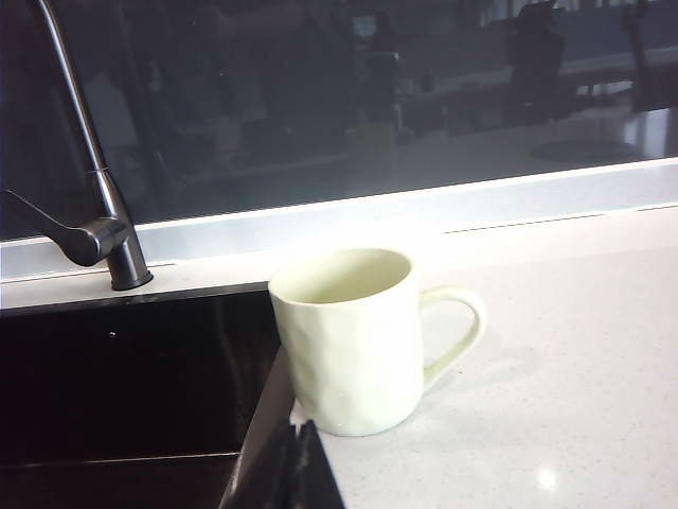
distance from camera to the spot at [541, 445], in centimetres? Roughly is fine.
About 26 cm

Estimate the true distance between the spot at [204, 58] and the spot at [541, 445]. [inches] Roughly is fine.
About 21 in

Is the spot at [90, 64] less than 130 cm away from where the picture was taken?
Yes

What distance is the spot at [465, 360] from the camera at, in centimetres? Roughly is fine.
About 34 cm

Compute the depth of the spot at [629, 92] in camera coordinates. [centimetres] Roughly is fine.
About 56 cm

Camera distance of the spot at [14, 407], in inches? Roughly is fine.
About 17 in

